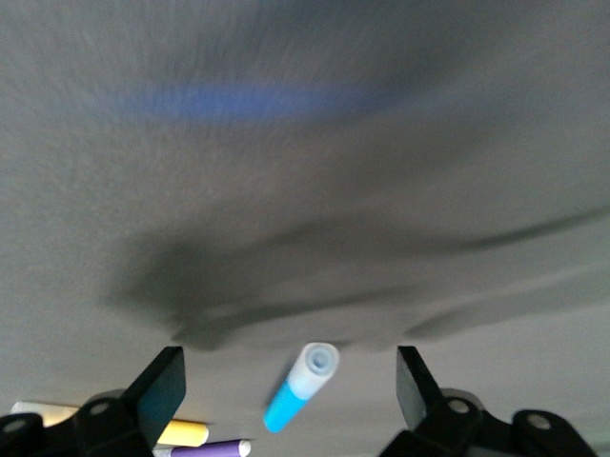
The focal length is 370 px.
Tell me the distance from the camera to pixel (x=131, y=126). In mm, please.
Answer: 66 millimetres, roughly.
What is the distance between the camera and pixel (x=229, y=149), in mm?
Answer: 71 millimetres.
Is pixel (x=564, y=67) more in the foreground than pixel (x=594, y=268)? Reply YES or NO.
Answer: YES
